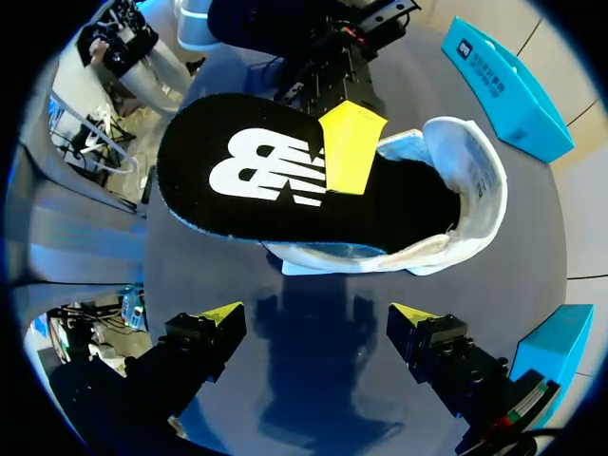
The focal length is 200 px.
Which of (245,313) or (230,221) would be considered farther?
(245,313)

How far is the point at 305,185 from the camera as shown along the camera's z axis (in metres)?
0.07

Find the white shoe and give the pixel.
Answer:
(465, 181)

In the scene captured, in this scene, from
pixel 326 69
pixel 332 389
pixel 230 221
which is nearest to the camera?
pixel 230 221

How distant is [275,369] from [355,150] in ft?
0.79

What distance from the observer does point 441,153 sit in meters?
0.11

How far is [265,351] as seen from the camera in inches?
7.92

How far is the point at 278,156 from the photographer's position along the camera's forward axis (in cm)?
7.0

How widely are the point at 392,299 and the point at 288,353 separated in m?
0.14

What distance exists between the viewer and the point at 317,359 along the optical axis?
0.20m

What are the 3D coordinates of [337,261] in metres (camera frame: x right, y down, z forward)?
(0.013, 0.018, 0.128)

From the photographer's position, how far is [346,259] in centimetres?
12.7

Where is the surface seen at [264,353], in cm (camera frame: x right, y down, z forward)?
(-6.2, 14.2, 20.1)

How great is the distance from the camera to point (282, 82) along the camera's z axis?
11.8cm

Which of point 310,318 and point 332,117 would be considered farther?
point 310,318

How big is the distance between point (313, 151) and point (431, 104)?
1.095 feet

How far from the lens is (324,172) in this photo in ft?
0.26

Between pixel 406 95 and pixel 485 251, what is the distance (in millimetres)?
282
